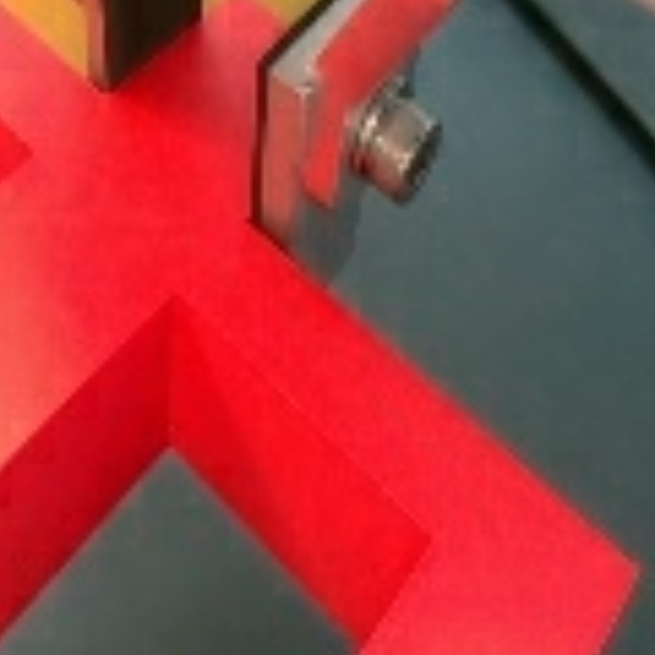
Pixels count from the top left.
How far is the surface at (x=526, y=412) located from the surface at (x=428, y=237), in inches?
About 2.3 in.

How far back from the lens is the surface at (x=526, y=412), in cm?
Depth: 27.0 cm.

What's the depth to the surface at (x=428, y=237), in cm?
Roughly 30.2 cm.

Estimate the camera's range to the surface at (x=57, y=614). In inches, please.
It's about 8.5 in away.

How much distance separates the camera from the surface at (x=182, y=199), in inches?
Roughly 5.2 in.

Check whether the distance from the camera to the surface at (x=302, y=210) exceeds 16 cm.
no

